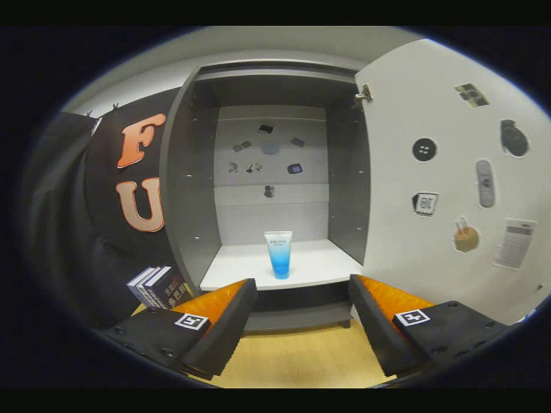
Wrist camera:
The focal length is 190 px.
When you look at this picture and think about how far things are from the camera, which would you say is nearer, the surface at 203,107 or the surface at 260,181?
The surface at 203,107
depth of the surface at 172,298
0.507 m
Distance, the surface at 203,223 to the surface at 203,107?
0.341 m
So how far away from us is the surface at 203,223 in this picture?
0.477 m
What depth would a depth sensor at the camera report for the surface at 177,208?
0.324 m
